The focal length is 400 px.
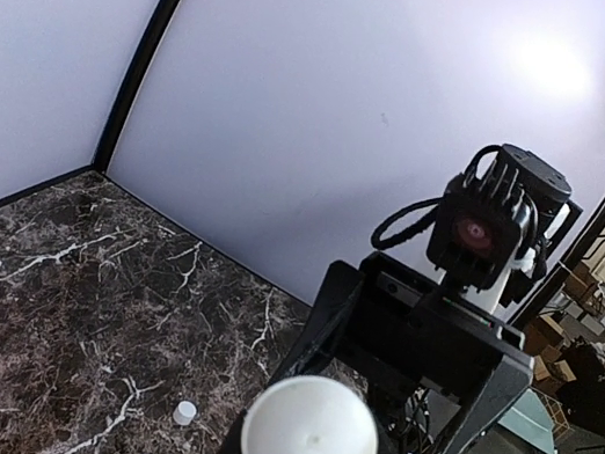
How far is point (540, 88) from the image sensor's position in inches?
25.41

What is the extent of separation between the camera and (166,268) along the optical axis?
0.667 m

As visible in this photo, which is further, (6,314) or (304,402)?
(6,314)

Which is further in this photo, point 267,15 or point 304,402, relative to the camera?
point 267,15

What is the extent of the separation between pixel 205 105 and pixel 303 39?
0.240m

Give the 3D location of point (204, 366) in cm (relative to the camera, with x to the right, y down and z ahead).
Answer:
(-13.9, 20.0, 53.4)

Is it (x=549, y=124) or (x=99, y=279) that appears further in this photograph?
(x=549, y=124)

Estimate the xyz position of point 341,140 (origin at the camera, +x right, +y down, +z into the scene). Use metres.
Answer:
(0.075, -0.166, 0.754)

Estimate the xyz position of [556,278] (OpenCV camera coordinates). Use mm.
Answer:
(563, 118, 755)

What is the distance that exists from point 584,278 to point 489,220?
0.828 meters

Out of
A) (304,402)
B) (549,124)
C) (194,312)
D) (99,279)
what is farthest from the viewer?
(549,124)

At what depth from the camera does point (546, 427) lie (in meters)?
0.778

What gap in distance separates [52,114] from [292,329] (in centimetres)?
58.9

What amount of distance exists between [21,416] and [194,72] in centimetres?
68.8

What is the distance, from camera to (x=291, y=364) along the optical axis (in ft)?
0.551

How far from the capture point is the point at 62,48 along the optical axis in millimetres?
519

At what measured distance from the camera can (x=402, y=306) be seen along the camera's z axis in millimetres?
209

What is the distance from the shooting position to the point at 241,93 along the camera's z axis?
755 mm

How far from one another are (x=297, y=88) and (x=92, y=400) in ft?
2.057

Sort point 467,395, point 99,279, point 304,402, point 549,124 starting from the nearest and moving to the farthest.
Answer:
point 304,402, point 467,395, point 99,279, point 549,124

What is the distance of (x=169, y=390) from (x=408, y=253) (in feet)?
1.725

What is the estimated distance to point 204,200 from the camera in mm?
846

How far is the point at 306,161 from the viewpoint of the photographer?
2.558ft
